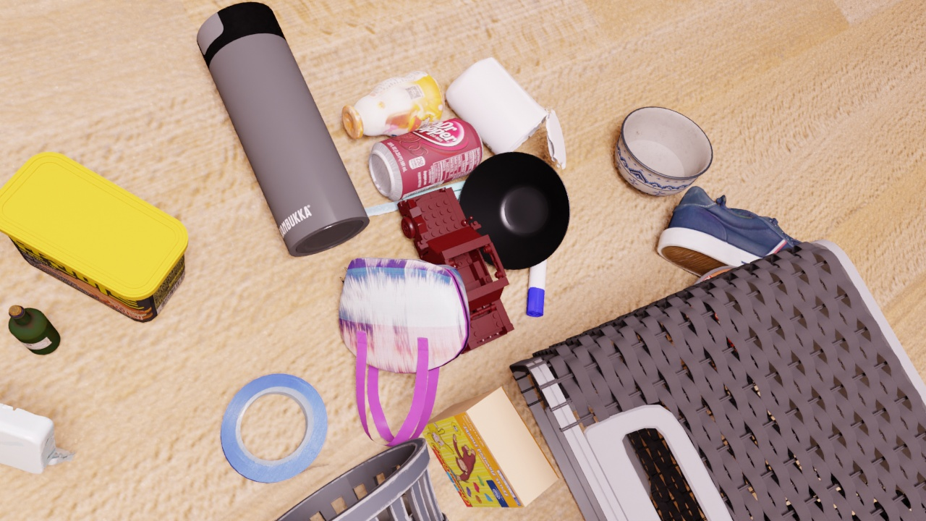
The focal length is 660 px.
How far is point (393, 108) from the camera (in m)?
0.681
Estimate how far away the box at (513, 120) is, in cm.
75.2
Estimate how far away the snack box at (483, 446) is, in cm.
59.4
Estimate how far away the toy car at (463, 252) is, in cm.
67.7
